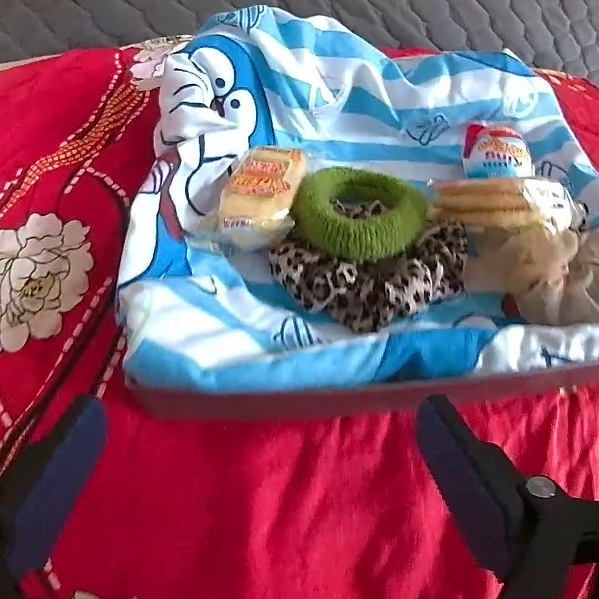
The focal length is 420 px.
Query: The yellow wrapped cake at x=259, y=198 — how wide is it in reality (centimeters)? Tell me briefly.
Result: To fit around the yellow wrapped cake at x=259, y=198, the fingers should spread 3.7 cm.
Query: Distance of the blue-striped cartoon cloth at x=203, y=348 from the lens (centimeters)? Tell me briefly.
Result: The blue-striped cartoon cloth at x=203, y=348 sits 14.5 cm from the camera.
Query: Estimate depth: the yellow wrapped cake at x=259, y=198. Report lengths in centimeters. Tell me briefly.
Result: The yellow wrapped cake at x=259, y=198 is at a depth of 20.4 cm.
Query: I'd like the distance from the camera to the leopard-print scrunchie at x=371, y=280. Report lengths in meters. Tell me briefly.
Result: From the lens, the leopard-print scrunchie at x=371, y=280 is about 0.193 m away.
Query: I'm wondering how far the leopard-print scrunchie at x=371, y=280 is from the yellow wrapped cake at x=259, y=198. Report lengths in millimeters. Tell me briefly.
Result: The yellow wrapped cake at x=259, y=198 and the leopard-print scrunchie at x=371, y=280 are 67 mm apart.
